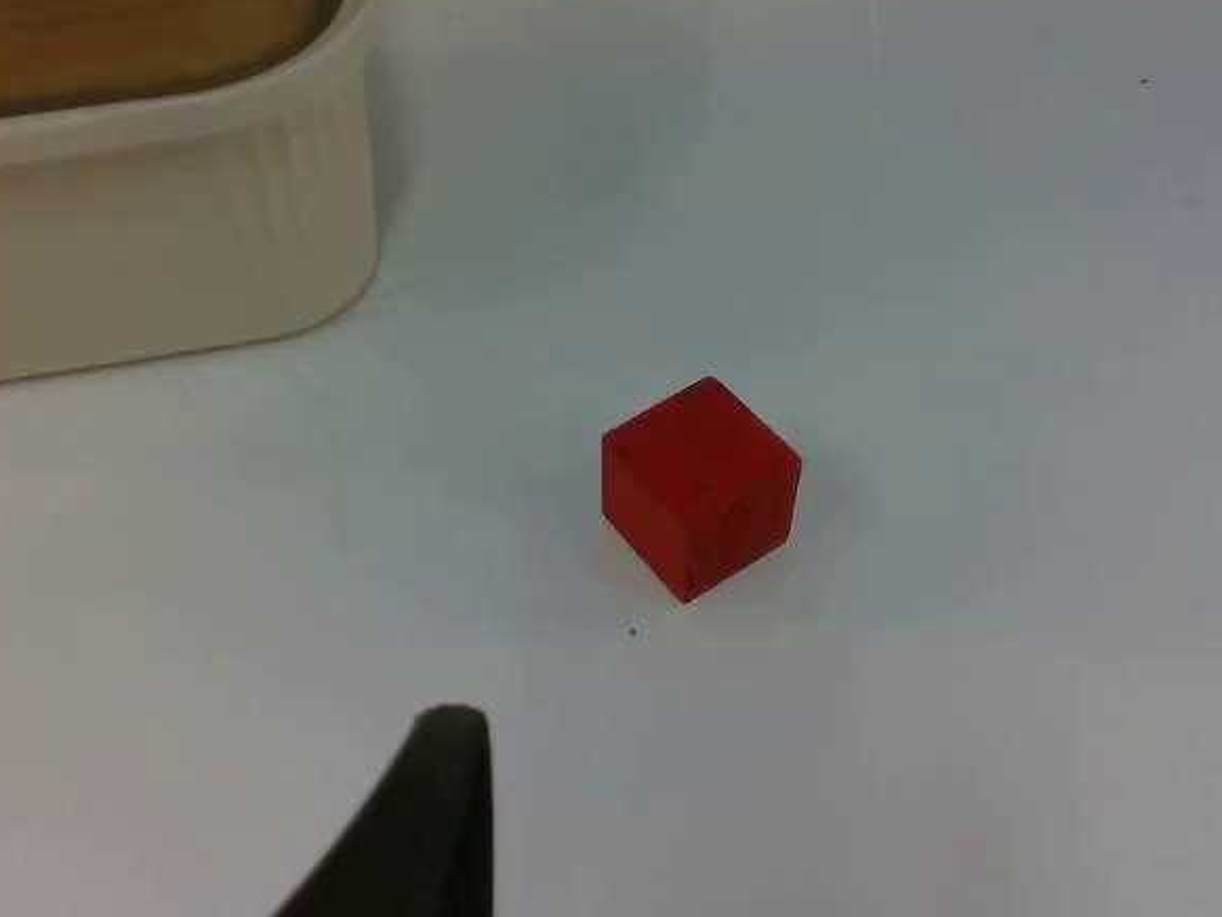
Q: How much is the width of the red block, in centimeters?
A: 6.9
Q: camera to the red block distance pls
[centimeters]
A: 42.7
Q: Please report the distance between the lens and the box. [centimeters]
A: 47.6
